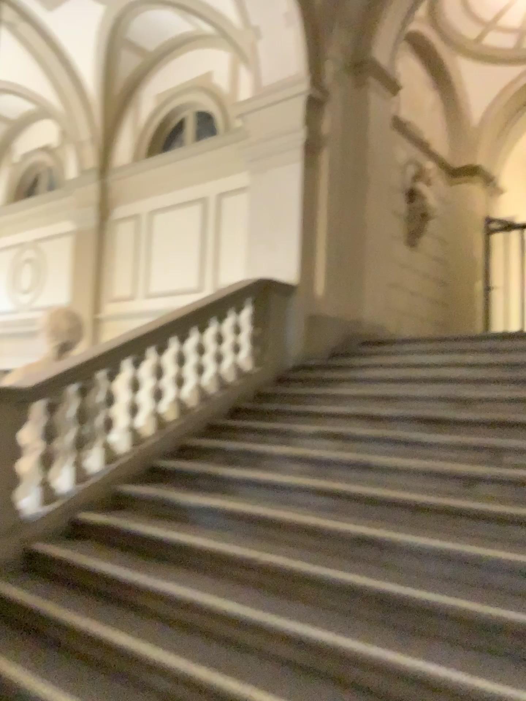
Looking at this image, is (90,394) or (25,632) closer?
(25,632)

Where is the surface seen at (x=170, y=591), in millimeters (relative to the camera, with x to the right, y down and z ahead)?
(-458, 1182, 2881)

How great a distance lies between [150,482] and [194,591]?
1.42m

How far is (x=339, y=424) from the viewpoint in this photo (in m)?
4.41

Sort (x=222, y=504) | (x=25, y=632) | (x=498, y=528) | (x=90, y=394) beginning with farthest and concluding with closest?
(x=90, y=394) → (x=222, y=504) → (x=25, y=632) → (x=498, y=528)

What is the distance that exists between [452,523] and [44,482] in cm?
256

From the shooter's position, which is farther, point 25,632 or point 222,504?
point 222,504

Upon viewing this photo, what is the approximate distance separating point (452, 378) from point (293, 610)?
9.21ft

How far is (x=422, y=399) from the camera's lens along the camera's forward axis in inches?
177

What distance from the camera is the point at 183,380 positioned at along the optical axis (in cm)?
499

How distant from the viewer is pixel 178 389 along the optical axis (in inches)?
195

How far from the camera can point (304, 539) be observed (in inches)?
123

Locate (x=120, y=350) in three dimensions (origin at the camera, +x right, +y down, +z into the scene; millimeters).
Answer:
(-1081, 15, 4461)

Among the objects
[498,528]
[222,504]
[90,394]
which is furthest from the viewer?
[90,394]

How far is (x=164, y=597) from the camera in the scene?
289 cm

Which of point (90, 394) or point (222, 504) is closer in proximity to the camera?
point (222, 504)

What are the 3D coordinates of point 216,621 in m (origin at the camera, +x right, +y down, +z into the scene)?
(-0.21, 1.23, 2.66)

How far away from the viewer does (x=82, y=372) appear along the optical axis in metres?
4.20

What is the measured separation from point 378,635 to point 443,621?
11.2 inches

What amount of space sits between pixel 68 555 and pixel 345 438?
199 cm

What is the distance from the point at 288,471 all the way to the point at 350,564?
1.08 m

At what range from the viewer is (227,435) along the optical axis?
4.76 meters

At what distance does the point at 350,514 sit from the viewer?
3.28 meters
